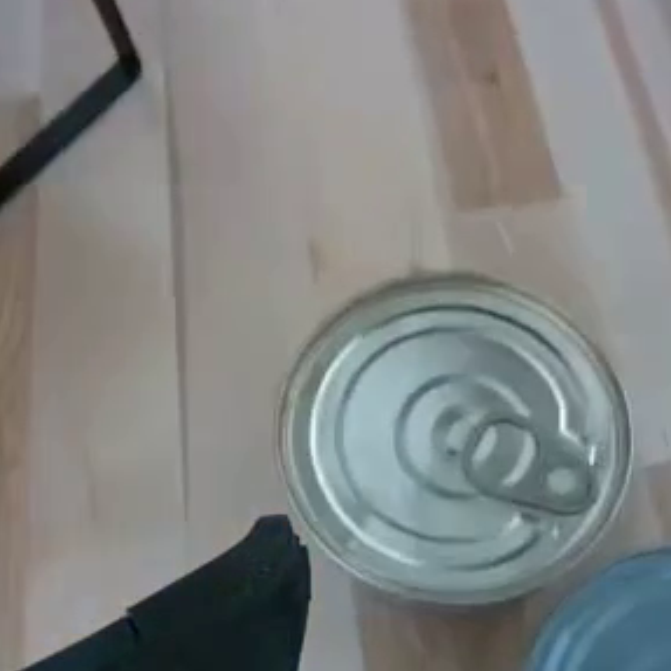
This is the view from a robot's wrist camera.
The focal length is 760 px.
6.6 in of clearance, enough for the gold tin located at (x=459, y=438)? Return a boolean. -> True
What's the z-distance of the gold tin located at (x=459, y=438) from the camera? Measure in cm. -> 18.4
